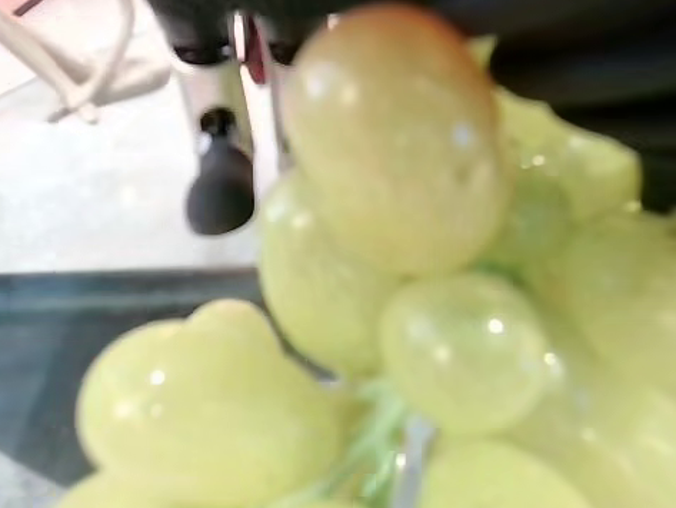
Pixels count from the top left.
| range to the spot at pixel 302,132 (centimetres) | 6.8 |
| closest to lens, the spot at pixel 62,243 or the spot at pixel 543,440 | spot at pixel 543,440 |
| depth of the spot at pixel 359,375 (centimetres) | 8.0 |
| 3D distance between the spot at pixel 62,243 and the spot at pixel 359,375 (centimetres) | 24.9 |
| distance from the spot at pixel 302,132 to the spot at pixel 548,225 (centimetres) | 4.9 |
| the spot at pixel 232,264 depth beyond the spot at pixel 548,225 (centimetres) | 15.1 |
